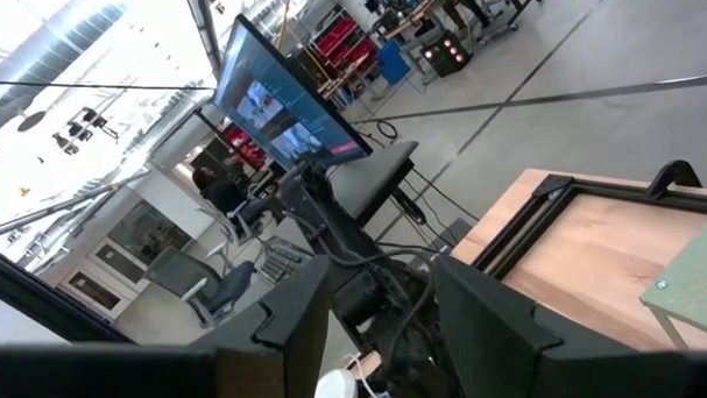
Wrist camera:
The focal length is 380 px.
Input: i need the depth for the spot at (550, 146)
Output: Somewhere near 249.6 cm.
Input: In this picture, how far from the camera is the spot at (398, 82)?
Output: The depth is 559.3 cm.
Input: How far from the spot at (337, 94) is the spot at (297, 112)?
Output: roughly 444.3 cm
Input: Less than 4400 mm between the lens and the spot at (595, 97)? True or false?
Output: true
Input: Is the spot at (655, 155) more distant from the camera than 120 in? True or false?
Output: false
